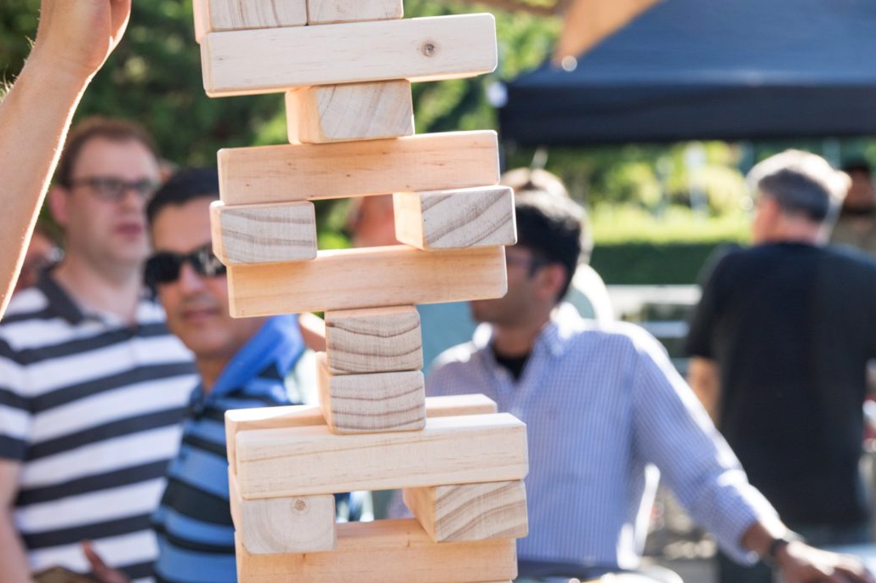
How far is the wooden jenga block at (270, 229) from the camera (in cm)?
137.3
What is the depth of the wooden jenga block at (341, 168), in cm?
140.1
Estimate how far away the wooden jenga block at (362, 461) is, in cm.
136.8
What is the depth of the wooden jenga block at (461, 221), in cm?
137.4
